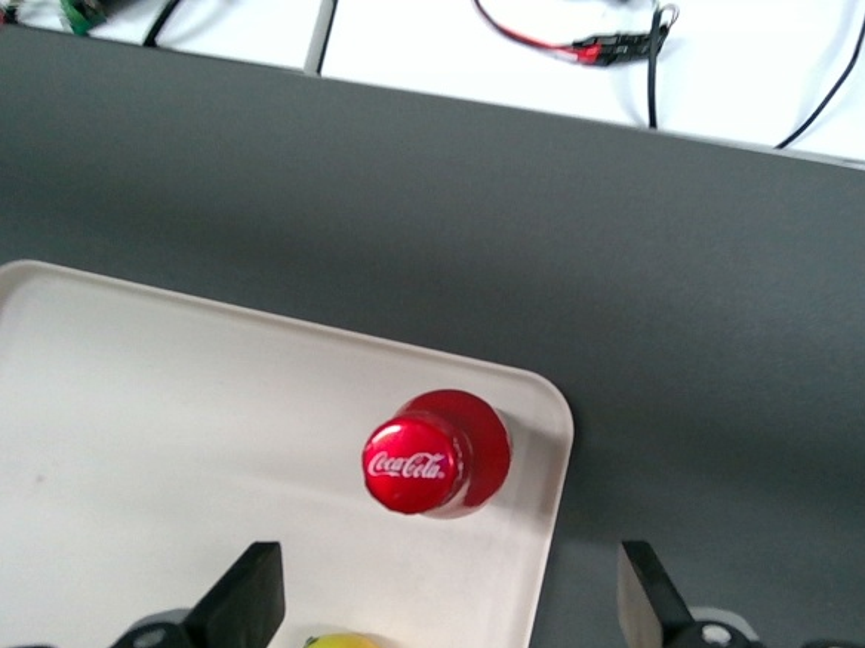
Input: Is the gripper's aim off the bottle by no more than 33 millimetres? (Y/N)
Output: Y.
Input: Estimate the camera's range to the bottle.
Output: ~175 millimetres.
